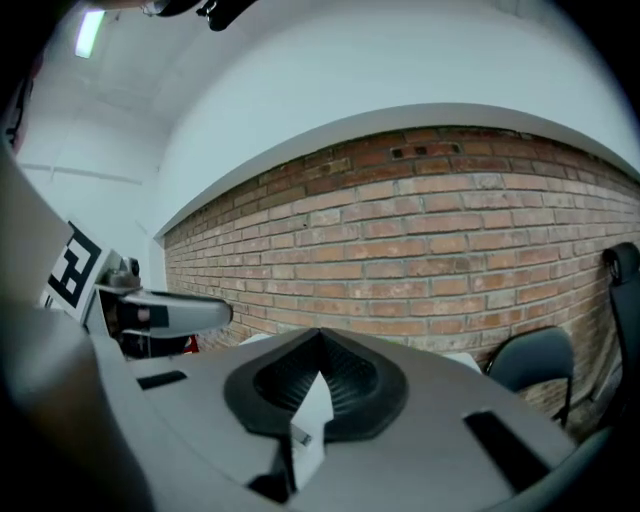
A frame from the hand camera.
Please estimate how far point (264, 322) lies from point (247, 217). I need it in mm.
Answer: 471 mm
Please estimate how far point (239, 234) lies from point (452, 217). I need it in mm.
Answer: 809 mm
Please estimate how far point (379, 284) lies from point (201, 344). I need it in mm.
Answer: 1396 mm
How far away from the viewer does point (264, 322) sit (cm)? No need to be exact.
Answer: 60 cm
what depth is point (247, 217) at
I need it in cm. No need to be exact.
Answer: 63 cm
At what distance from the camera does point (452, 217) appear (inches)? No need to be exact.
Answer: 13 in
